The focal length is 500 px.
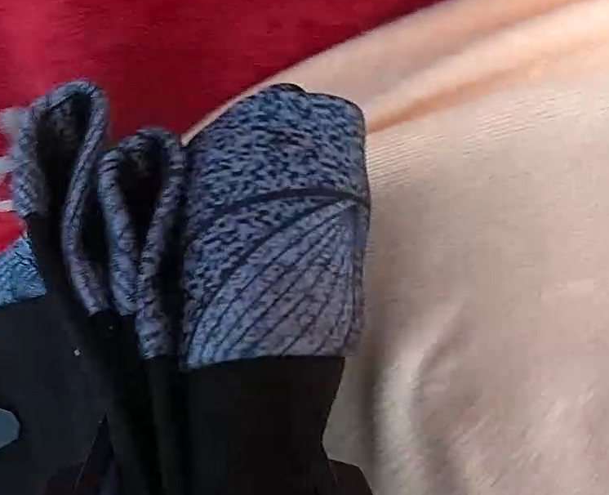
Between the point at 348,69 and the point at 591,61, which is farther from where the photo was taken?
the point at 348,69

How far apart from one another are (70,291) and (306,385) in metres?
0.055

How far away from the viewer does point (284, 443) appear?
94mm

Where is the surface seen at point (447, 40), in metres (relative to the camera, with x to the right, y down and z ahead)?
(0.047, -0.065, 0.145)

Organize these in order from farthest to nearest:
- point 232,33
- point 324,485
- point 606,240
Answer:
point 232,33, point 606,240, point 324,485

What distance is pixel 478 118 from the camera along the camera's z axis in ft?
0.464

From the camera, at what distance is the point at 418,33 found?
15.1 centimetres

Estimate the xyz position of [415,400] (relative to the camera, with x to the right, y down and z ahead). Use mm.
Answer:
(36, 46, 149)

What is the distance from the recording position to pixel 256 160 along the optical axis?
10.5 centimetres

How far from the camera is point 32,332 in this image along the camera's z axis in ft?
0.676

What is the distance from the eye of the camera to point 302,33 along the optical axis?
158mm

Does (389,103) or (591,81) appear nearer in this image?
(591,81)

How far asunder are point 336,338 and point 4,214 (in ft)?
1.079

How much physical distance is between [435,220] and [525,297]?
3.7cm

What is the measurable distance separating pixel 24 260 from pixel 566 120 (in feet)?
0.741

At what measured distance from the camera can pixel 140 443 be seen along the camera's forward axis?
9.6 centimetres

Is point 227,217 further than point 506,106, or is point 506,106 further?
point 506,106

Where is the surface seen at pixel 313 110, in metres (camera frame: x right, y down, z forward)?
(0.003, -0.030, 0.108)

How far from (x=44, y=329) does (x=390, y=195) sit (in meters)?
0.159

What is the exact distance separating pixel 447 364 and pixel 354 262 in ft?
0.188

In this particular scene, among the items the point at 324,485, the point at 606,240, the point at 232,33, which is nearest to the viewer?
the point at 324,485

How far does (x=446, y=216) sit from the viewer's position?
148mm

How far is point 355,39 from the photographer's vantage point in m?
0.166
